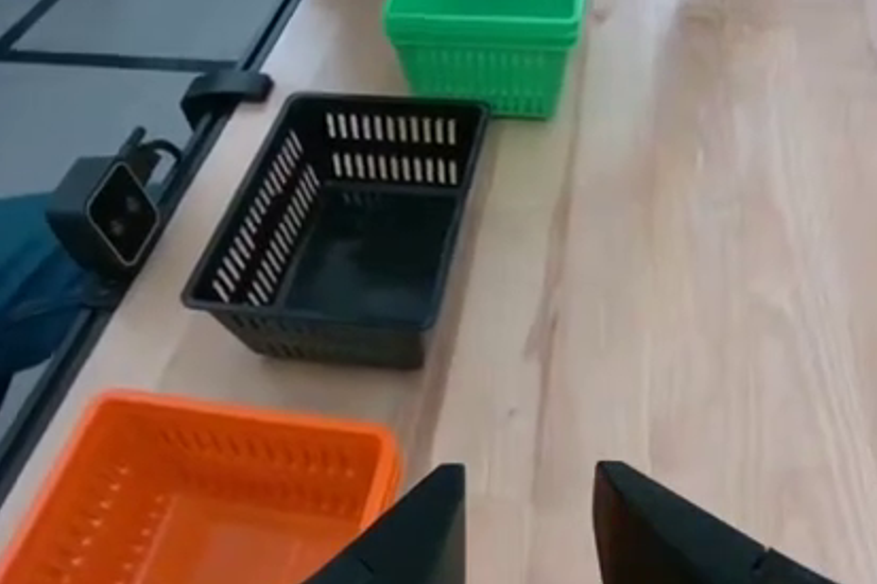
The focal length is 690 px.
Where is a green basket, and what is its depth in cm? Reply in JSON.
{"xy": [485, 37], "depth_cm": 38.2}
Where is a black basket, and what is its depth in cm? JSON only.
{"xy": [323, 264], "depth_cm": 37.1}
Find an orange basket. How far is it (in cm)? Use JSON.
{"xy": [207, 495], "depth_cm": 28.3}
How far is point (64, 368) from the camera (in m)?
0.34
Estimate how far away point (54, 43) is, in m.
2.11
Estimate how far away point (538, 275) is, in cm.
35.9
